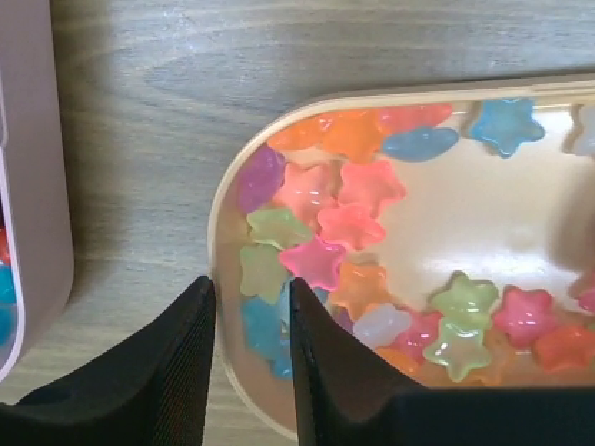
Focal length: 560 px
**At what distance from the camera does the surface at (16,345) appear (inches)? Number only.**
6.3

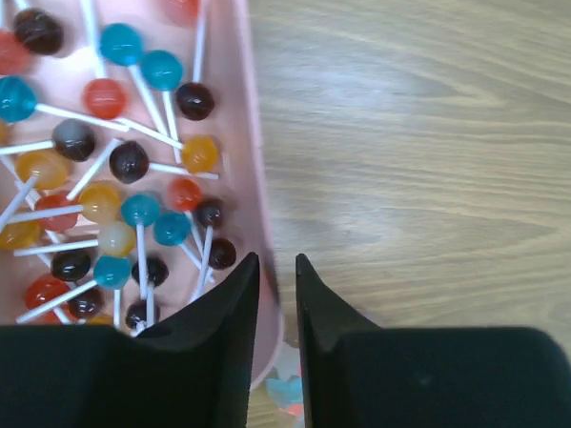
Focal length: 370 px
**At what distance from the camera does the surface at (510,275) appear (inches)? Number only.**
9.6

